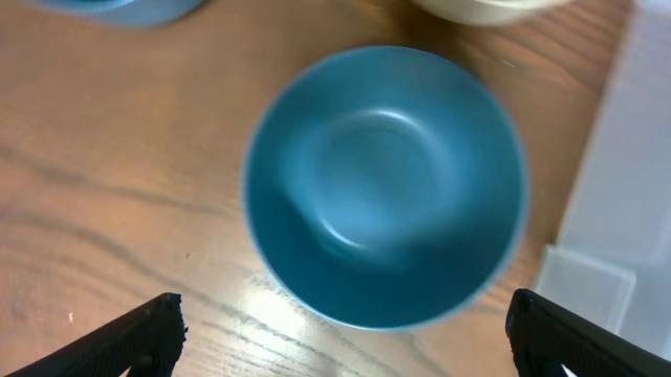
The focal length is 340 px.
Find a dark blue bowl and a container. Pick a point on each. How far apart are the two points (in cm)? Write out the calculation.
Dark blue bowl: pixel (387, 189), depth ≈ 26.0 cm
Container: pixel (629, 157), depth ≈ 26.1 cm
Gap in the image plane ≈ 19.0 cm
Depth gap = 26.1 − 26.0 = 0.1 cm
Straight-line distance = √(gap in the image plane² + depth gap²) = √(19.0² + 0.1²) = 19.0 cm
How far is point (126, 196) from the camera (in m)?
0.27
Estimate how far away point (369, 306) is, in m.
0.22
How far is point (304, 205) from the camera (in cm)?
25.7
